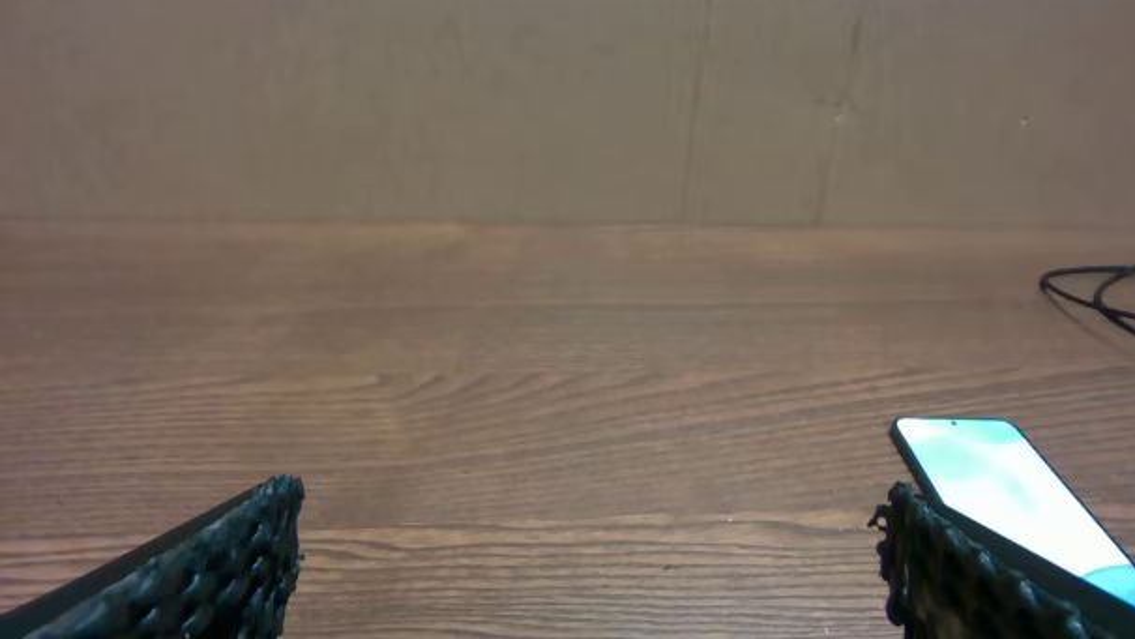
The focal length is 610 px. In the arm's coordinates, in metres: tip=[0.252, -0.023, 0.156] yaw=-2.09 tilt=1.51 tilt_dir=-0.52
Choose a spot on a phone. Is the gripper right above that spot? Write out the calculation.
Phone: pixel (980, 469)
Spot straight below the gripper: below the picture
Gap right in the picture ≈ 0.217 m
Gap up in the picture ≈ 0.177 m
Picture right, in the arm's axes = (cos(yaw), sin(yaw)) = (cos(-2.09), sin(-2.09)) = (-0.496, -0.868)
Picture up, in the arm's axes = (-sin(yaw), cos(yaw)) = (0.868, -0.496)
Move = gap right × picture right + gap up × picture up = 0.217 × (-0.496, -0.868) + 0.177 × (0.868, -0.496) = (0.046, -0.276) m
New position = tip + move = (0.252, -0.023) + (0.046, -0.276) = (0.298, -0.299) m
Distance to move = √(0.046² + (-0.276)²) = 0.280 m
Lined up (within 0.02 m)? 0.280 ≥ 0.02, so no
